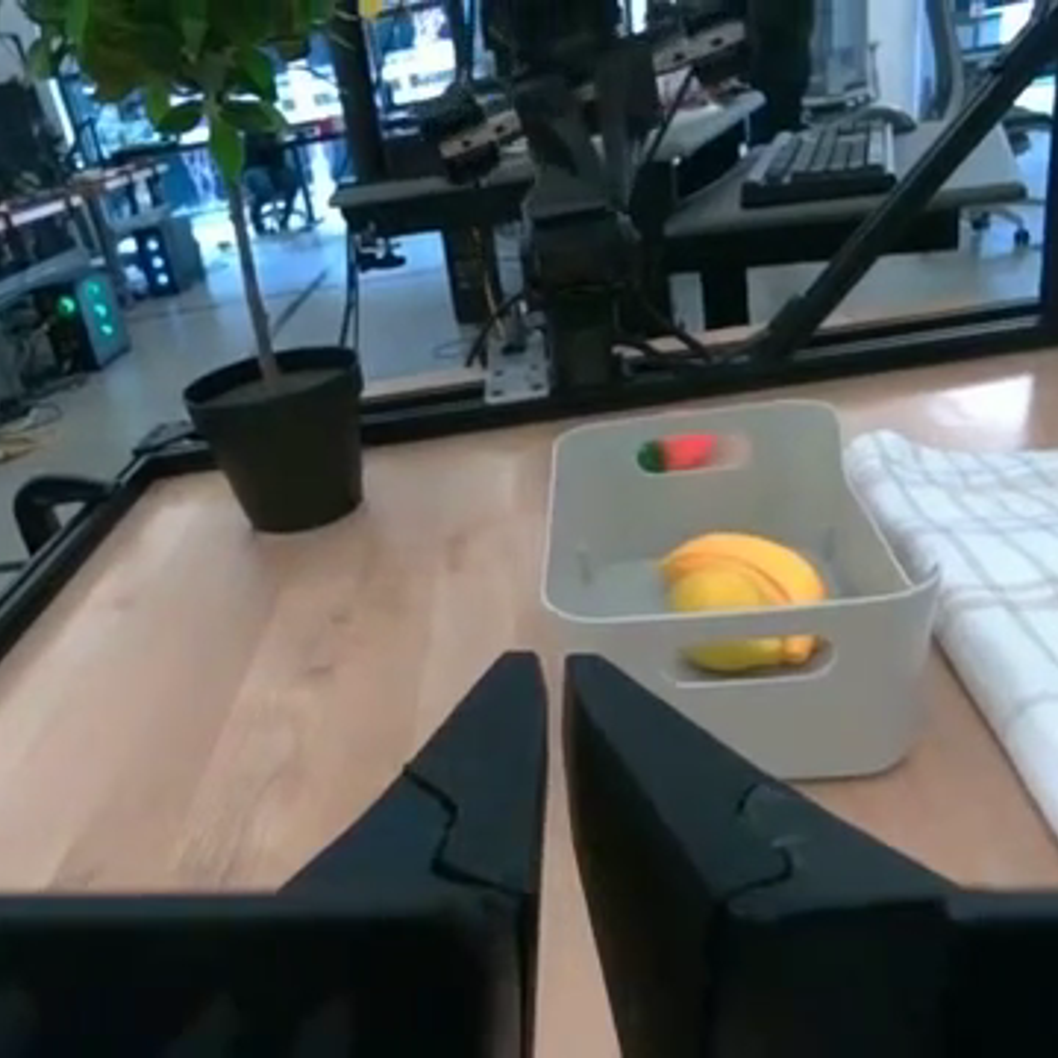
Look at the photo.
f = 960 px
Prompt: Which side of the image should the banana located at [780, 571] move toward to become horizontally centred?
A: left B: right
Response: A

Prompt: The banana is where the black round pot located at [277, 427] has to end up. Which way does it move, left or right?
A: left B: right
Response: B

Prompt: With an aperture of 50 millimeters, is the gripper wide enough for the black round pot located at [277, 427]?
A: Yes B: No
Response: B

